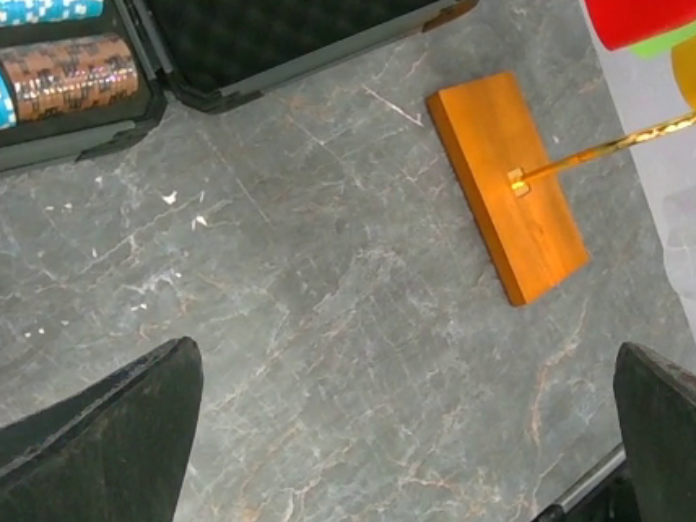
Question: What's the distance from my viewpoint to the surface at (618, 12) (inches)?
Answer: 16.5 inches

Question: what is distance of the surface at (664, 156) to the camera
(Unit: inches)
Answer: 33.4 inches

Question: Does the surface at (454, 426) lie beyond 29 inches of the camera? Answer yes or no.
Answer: no

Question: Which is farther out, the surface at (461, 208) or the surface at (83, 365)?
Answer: the surface at (461, 208)

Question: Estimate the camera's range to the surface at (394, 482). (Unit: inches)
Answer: 21.1 inches

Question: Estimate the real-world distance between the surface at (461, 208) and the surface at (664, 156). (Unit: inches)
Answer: 14.4 inches

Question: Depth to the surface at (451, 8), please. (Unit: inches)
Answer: 17.4 inches

